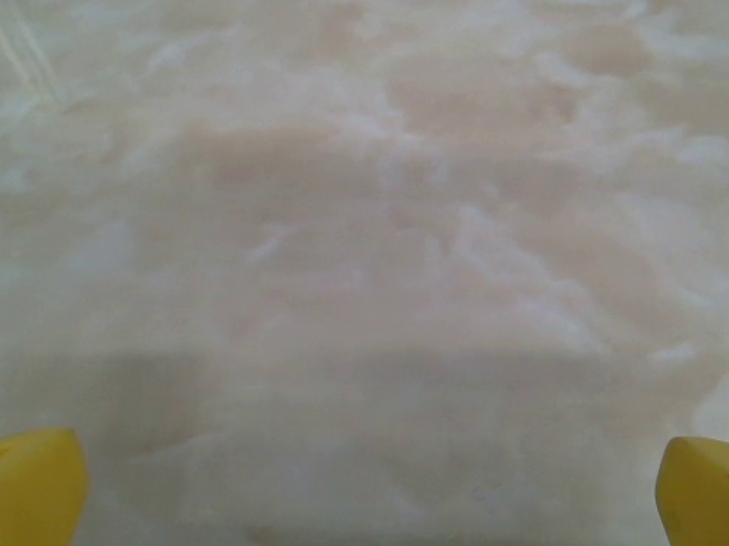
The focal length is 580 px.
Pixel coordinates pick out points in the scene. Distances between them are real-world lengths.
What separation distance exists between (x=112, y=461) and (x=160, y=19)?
185 millimetres

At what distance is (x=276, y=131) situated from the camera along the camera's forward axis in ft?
0.664

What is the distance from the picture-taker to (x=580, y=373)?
0.498 feet

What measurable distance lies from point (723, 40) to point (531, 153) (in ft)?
0.375

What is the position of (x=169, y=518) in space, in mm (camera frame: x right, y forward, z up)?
(-44, 132, -56)

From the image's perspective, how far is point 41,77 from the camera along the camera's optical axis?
219mm

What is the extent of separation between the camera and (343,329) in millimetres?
159

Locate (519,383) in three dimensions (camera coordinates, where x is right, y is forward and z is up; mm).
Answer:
(40, 150, -29)

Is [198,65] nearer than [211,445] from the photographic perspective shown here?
No

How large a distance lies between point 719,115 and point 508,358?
13.4cm

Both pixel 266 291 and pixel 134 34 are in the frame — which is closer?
pixel 266 291

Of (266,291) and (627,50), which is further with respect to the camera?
(627,50)

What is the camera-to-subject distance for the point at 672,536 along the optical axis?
0.093 metres

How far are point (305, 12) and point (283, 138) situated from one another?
78mm

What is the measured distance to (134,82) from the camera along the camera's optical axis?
21.7cm

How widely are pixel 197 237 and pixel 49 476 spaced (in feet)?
0.321

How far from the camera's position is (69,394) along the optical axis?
148mm

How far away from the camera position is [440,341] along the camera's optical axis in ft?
0.515

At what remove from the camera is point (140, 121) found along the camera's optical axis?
205mm

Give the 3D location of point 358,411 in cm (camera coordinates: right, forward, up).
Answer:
(-0.1, 14.6, -3.5)

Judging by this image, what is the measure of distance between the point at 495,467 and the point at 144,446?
8.4 cm
